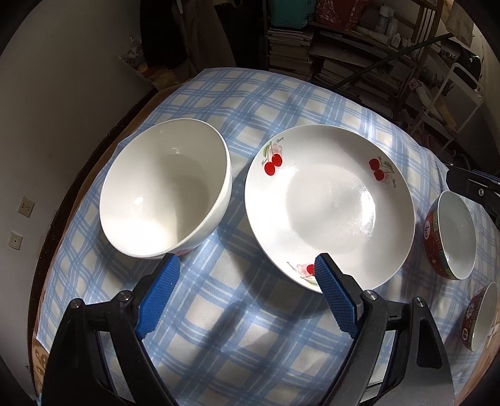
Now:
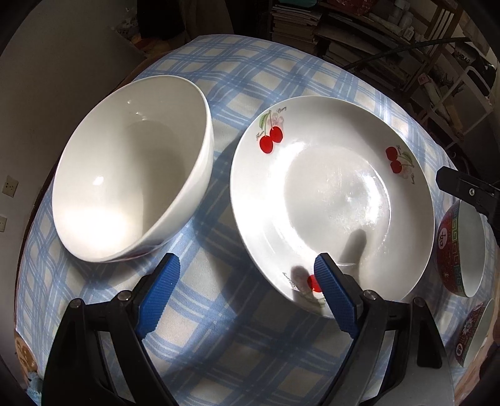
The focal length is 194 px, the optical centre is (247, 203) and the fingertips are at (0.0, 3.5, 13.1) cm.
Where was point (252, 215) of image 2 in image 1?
[262, 222]
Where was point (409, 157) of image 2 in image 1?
[389, 165]
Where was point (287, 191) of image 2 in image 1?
[288, 203]
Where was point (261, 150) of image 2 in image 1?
[266, 173]
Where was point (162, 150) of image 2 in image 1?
[190, 177]
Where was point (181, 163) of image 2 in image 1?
[206, 188]
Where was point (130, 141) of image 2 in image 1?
[162, 170]
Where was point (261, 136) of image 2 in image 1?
[265, 162]
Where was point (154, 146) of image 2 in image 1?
[182, 174]
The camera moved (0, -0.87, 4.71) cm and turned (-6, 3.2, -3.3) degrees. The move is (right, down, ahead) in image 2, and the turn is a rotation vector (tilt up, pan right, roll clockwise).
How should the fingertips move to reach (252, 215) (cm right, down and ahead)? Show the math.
Same point in image 1: (262, 222)
Lens distortion: too large to triangulate
Estimated depth ≈ 12.8 cm
Right of the camera = (x − centre x) × depth ÷ focal length = (252 − 247) × 12.8 ÷ 194 = 0.3 cm
Down from the camera = (y − centre y) × depth ÷ focal length = (215 − 203) × 12.8 ÷ 194 = 0.8 cm
From the fingertips = (right, down, depth) − fingertips = (0.3, 0.8, 12.8) − (0.0, 3.5, 13.1) = (0.3, -2.7, -0.3) cm
Between the fingers? no
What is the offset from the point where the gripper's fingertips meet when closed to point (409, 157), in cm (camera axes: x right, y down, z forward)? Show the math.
Same point in image 1: (389, 165)
Lens distortion: too large to triangulate
Estimated depth ≈ 14.1 cm
Right of the camera ≈ 16.5 cm
Down from the camera ≈ -4.7 cm
From the fingertips = (right, down, depth) − fingertips = (16.5, -4.7, 14.1) − (0.0, 3.5, 13.1) = (16.5, -8.2, 1.0) cm
Between the fingers? no
